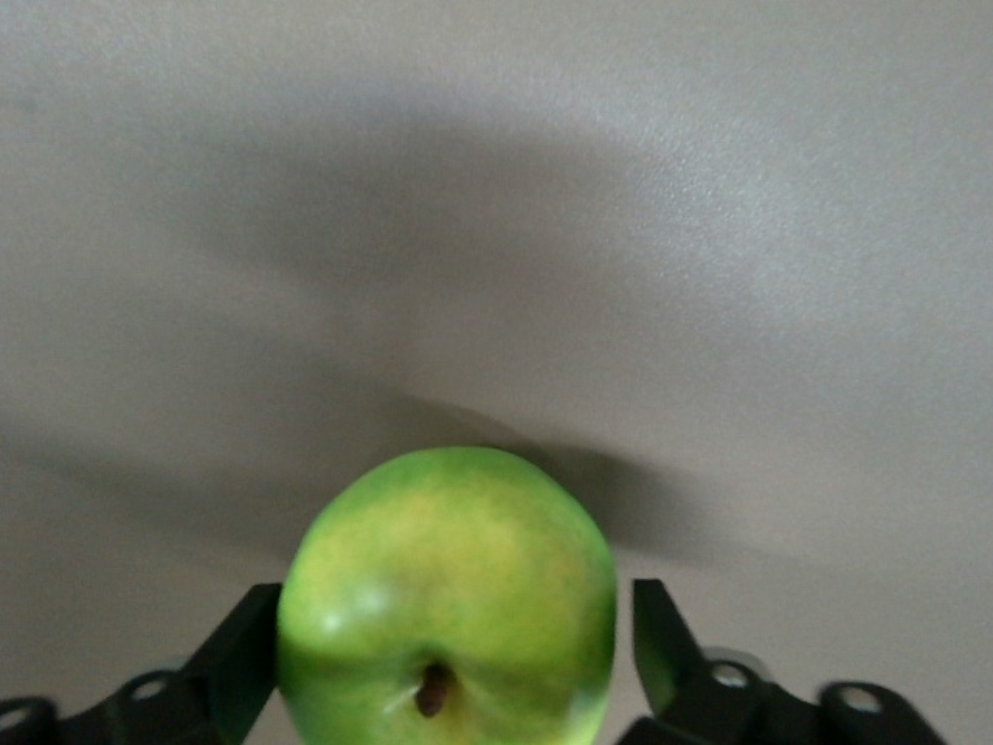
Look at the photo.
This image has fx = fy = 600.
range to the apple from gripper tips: 4.8 cm
